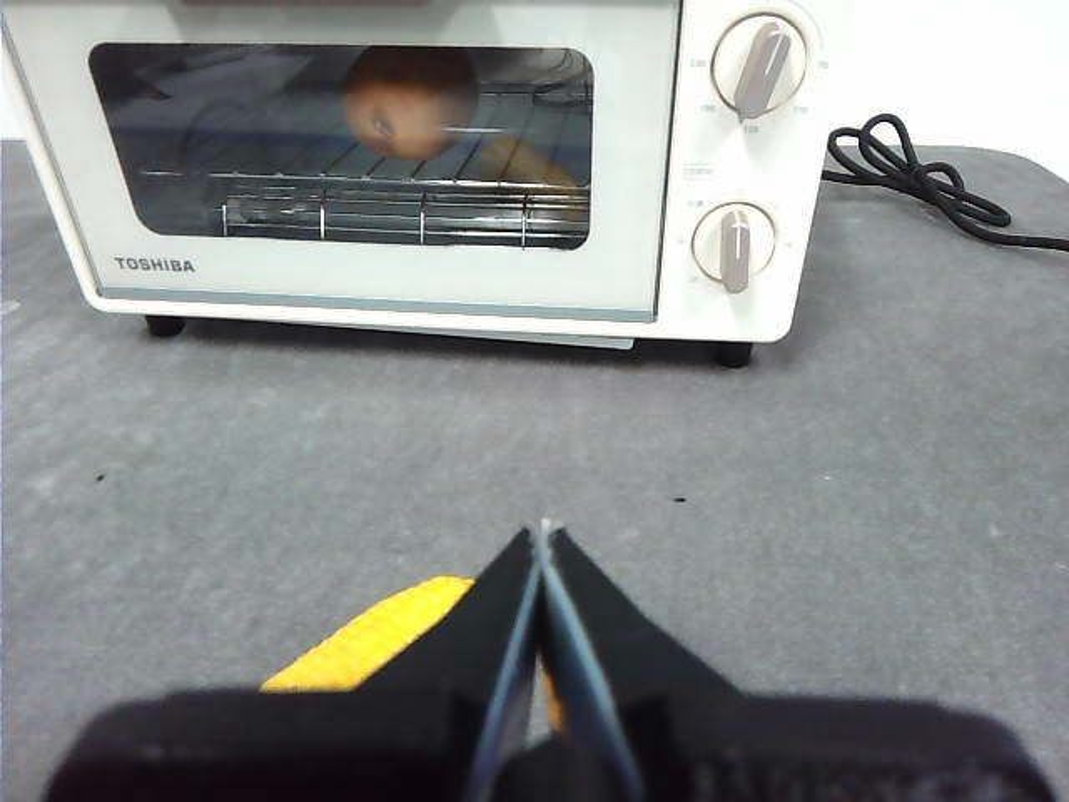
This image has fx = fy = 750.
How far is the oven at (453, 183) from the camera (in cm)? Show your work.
Physical span ≈ 35.9 cm
Edges: (42, 183), (819, 183)
Span in the image = 819 − 42 = 777 px
Depth = focal length × physical span ÷ span in the image = 750 × 35.9 ÷ 777 = 34.7 cm
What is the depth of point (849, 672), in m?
0.245
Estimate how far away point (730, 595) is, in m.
0.271
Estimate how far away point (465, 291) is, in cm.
37.3
